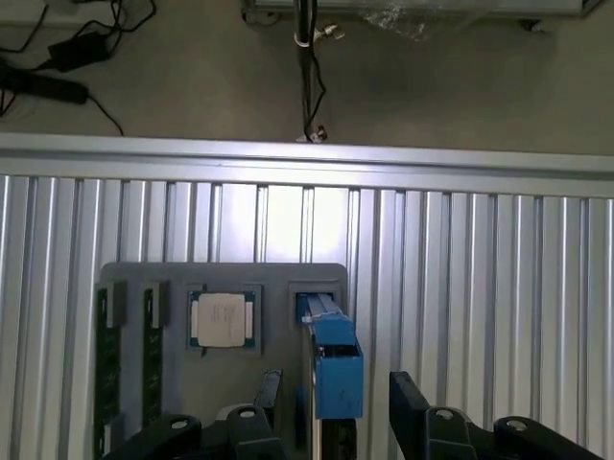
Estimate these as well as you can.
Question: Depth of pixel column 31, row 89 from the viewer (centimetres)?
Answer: Pixel column 31, row 89 appears at a camera distance of 115.4 cm.

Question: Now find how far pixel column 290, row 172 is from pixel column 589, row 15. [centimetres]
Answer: Straight-line distance, pixel column 589, row 15 to pixel column 290, row 172: 142.7 cm.

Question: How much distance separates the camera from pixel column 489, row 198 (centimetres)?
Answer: Along the camera's viewing axis, pixel column 489, row 198 is 32.7 cm out.

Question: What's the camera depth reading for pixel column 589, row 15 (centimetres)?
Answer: Looking through the camera, pixel column 589, row 15 is about 120.1 cm away.

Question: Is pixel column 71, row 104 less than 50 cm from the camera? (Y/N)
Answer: N.

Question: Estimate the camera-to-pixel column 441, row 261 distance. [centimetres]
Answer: Pixel column 441, row 261 is at a depth of 32.4 cm.

